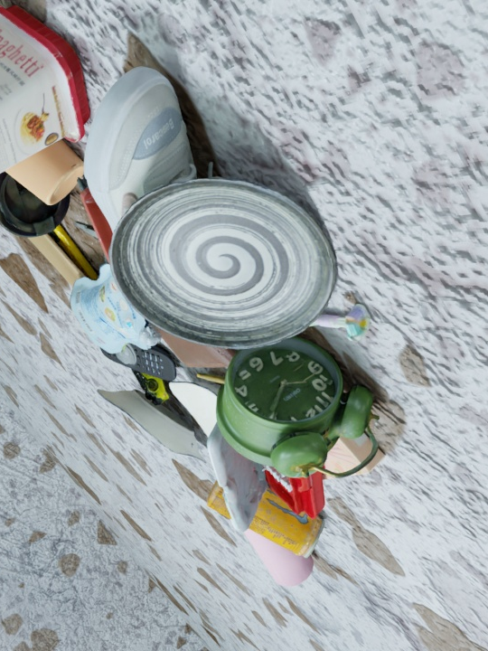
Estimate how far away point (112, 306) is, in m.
0.973
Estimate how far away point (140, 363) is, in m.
1.113
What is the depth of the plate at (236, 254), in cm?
65.6
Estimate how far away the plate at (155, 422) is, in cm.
122.3
